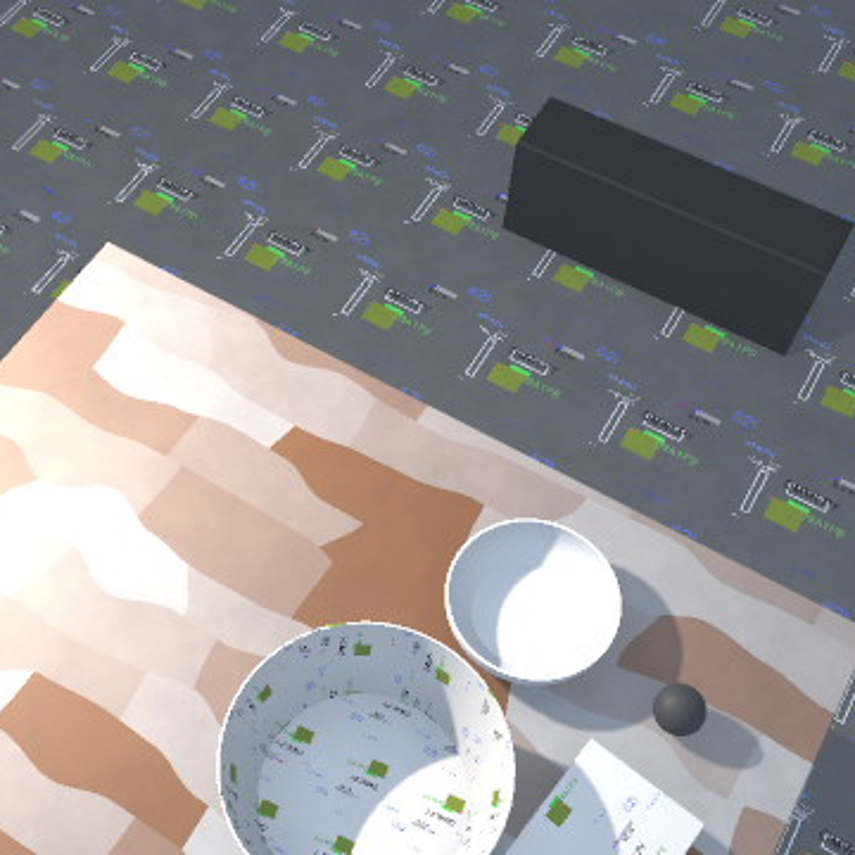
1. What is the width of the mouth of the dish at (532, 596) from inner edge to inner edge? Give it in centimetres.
13 cm
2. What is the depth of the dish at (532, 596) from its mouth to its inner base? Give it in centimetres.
4 cm
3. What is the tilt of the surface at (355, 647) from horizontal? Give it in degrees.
77 deg
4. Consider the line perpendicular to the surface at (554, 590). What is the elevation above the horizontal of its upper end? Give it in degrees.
89 deg
